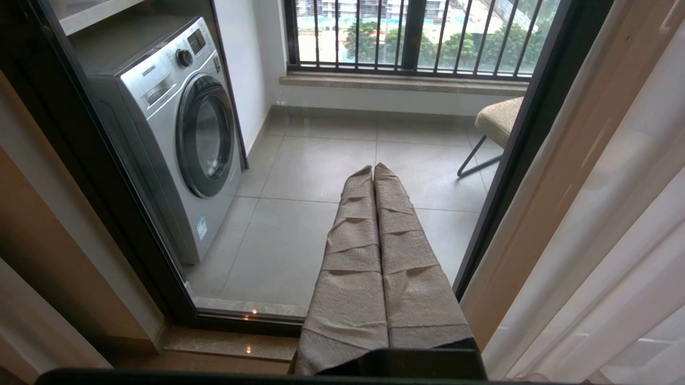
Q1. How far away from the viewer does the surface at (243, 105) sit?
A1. That's 1.70 metres.

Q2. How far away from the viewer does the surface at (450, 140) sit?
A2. That's 1.98 metres.

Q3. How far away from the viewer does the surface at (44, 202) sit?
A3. That's 0.71 metres.

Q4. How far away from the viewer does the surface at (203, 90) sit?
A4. That's 1.24 metres.

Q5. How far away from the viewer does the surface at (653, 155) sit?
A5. That's 0.45 metres.

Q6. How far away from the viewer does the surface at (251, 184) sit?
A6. That's 1.75 metres.

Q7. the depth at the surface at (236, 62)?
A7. 1.60 metres.

